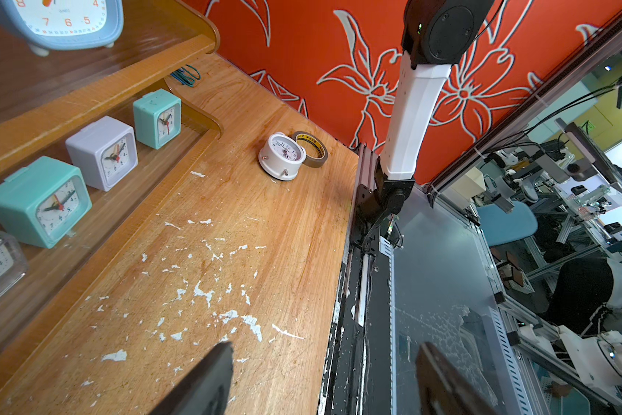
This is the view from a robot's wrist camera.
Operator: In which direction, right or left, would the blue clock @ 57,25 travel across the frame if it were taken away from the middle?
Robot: left
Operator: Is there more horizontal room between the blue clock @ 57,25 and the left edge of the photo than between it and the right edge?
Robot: no
